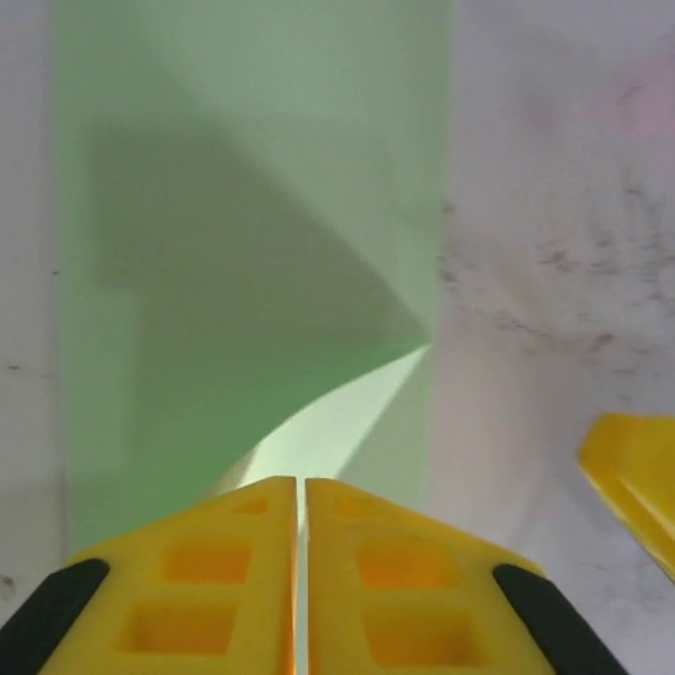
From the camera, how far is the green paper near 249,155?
about 5 inches
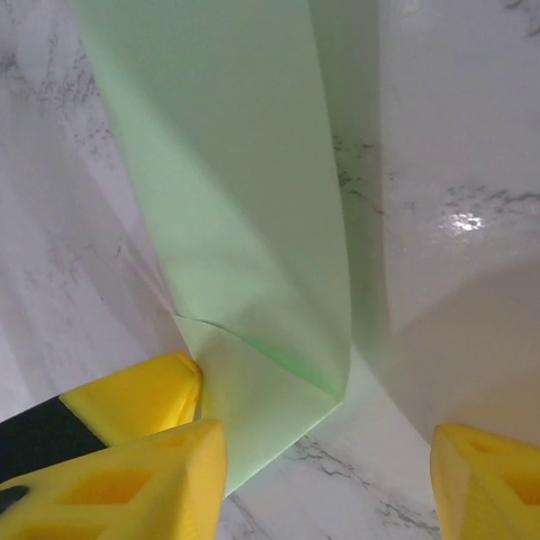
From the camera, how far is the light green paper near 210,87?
about 4 inches
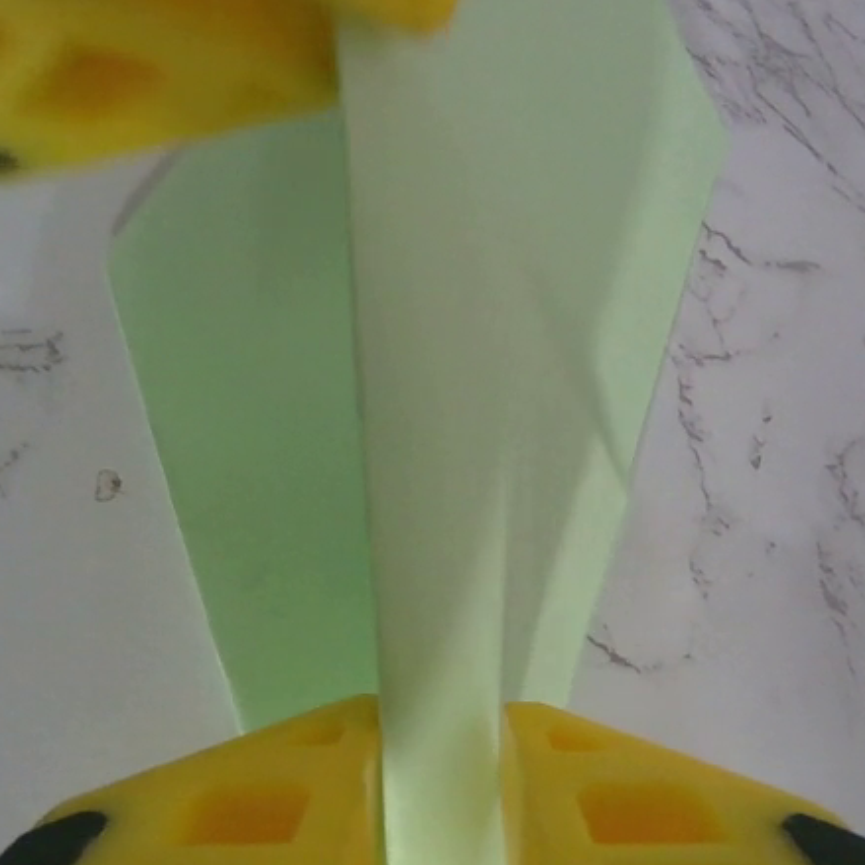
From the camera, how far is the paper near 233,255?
about 5 inches
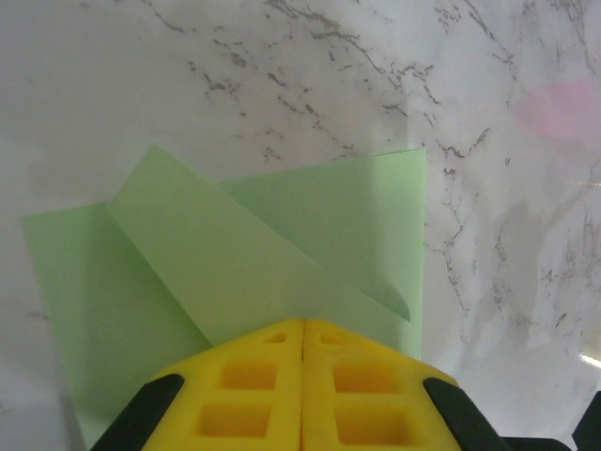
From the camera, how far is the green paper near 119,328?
about 3 inches
